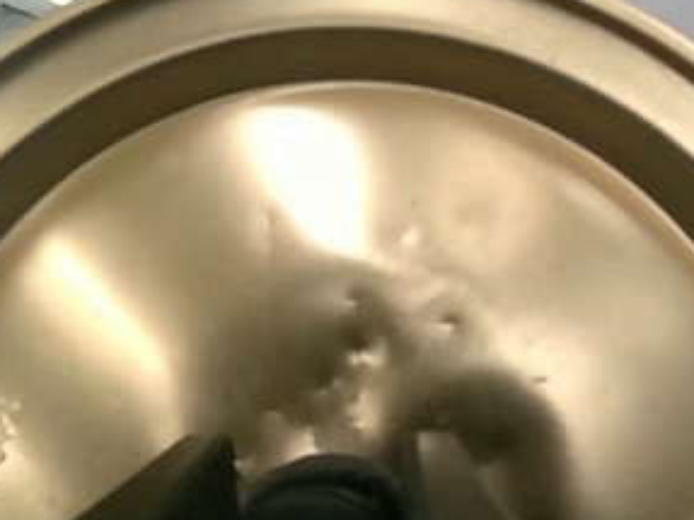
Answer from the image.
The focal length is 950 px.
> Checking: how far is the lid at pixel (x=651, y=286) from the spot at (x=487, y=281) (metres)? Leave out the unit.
0.026
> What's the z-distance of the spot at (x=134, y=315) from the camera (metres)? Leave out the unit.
0.155
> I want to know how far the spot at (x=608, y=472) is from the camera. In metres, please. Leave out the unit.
0.144
